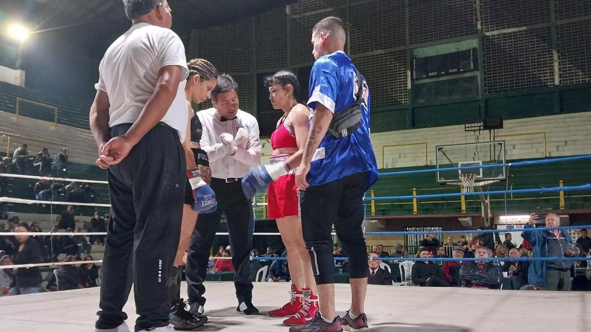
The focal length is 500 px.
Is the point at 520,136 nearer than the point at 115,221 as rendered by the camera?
No

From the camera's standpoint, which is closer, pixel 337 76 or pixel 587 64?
pixel 337 76

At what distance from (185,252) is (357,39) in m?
13.5

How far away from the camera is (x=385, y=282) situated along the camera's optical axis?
5.95m

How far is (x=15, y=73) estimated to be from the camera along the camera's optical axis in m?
15.5

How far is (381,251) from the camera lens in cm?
974

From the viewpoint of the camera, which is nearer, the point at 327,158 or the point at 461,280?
the point at 327,158

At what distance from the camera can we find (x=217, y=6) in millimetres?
15775

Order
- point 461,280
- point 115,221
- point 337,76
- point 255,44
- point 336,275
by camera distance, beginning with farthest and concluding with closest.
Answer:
point 255,44, point 336,275, point 461,280, point 337,76, point 115,221

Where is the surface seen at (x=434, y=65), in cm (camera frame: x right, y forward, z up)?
(413, 1463, 297)

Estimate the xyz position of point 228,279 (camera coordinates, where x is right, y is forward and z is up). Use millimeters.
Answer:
(-1170, 8613, -1974)

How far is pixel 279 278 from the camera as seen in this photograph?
25.8 ft

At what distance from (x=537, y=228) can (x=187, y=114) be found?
3.47 meters

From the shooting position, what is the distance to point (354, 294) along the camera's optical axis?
90.1 inches

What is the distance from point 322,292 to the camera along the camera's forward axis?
7.22 ft

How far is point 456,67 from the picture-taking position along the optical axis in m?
14.3

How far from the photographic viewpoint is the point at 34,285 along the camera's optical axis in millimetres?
6019

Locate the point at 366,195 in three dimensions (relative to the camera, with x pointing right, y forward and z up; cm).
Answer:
(203, 1405, -85)

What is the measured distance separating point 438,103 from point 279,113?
16.1ft

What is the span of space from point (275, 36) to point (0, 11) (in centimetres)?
797

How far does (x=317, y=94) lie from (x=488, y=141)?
40.8 feet

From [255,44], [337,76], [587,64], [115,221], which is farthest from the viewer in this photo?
[255,44]

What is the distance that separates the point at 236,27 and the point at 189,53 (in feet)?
5.84
